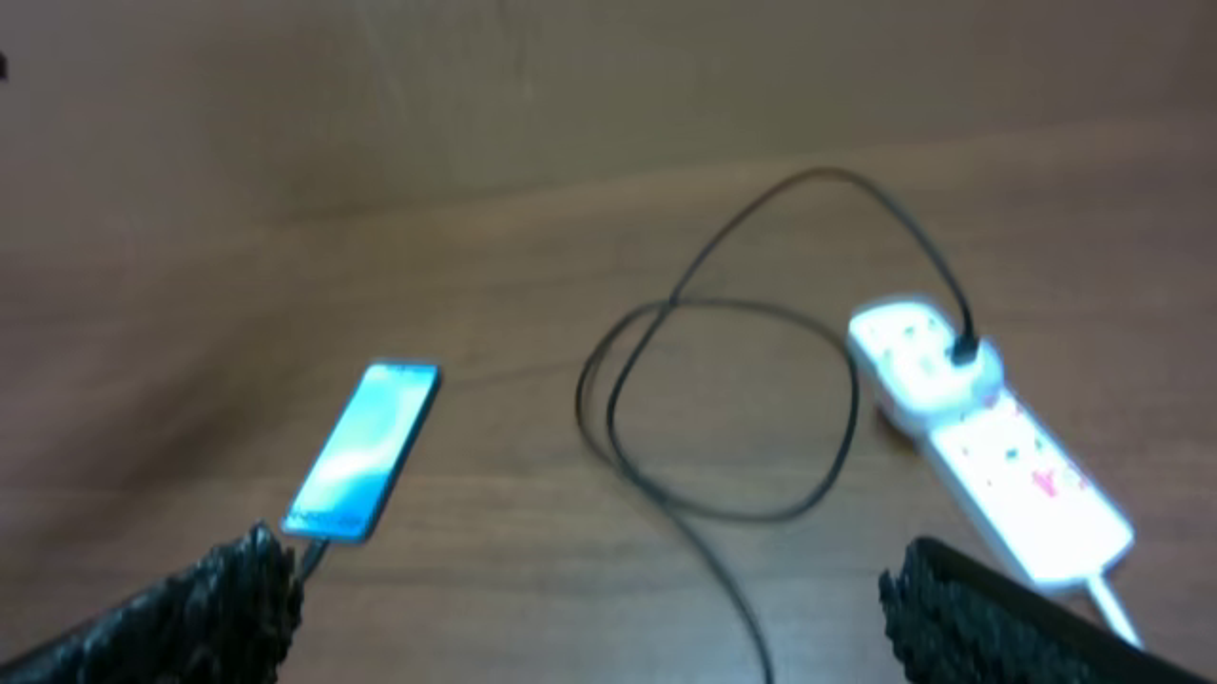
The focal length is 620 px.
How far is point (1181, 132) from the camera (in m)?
0.55
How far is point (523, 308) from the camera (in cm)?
57.5
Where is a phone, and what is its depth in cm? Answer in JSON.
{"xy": [345, 493], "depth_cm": 46.7}
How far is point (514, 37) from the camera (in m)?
0.60
